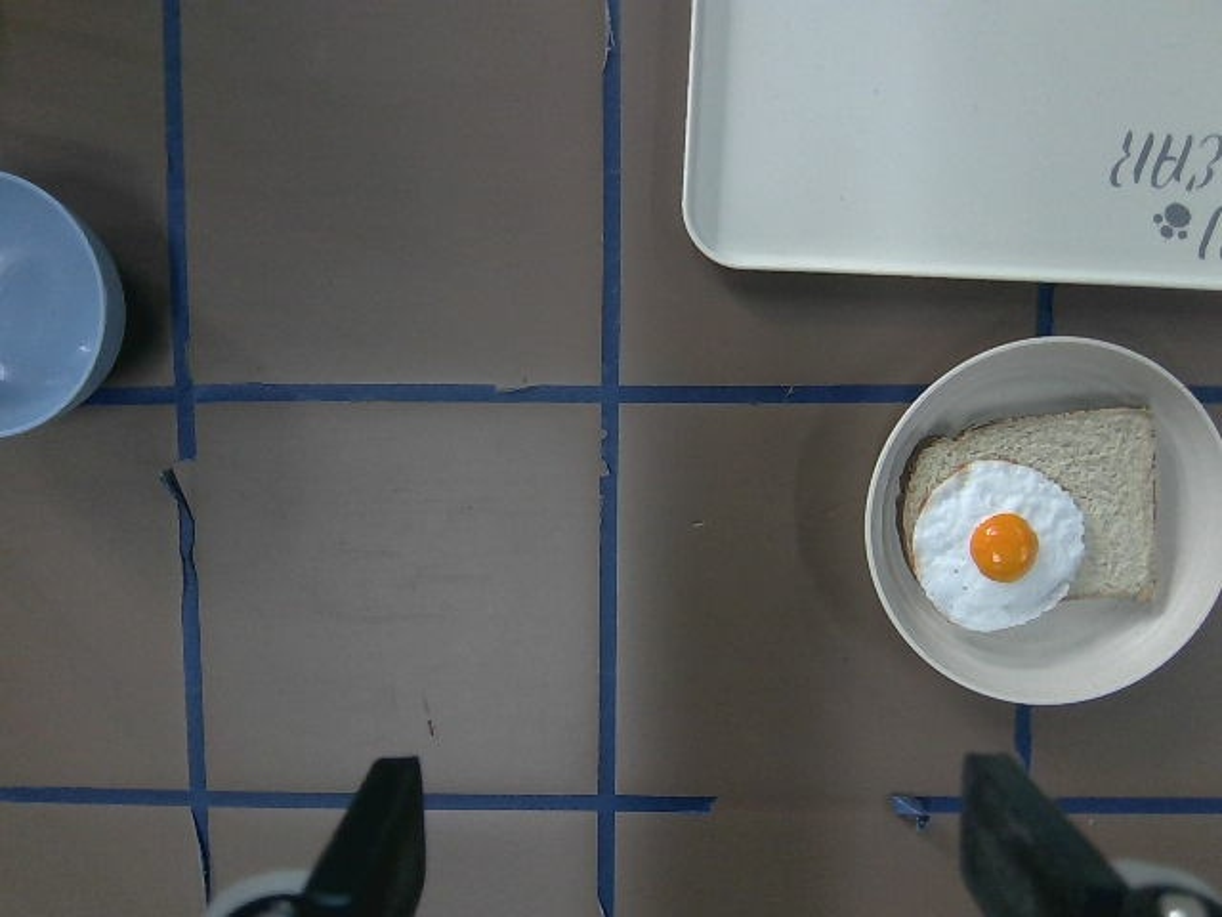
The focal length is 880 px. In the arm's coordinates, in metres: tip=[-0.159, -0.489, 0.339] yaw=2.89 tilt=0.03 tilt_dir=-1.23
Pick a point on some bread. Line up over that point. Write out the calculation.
Bread: pixel (1096, 453)
Where the gripper would land: (648, 513)
Gap right in the picture ≈ 0.242 m
Gap up in the picture ≈ 0.033 m
Picture right, in the arm's axes = (cos(yaw), sin(yaw)) = (cos(2.89), sin(2.89)) = (-0.969, 0.249)
Picture up, in the arm's axes = (-sin(yaw), cos(yaw)) = (-0.249, -0.969)
Move = gap right × picture right + gap up × picture up = 0.242 × (-0.969, 0.249) + 0.033 × (-0.249, -0.969) = (-0.243, 0.028) m
Target = tip + move = (-0.159, -0.489) + (-0.243, 0.028) = (-0.402, -0.461) m
Distance to move = √((-0.243)² + 0.028²) = 0.245 m
Lined up already (within 0.02 m)? 0.245 ≥ 0.02, so no
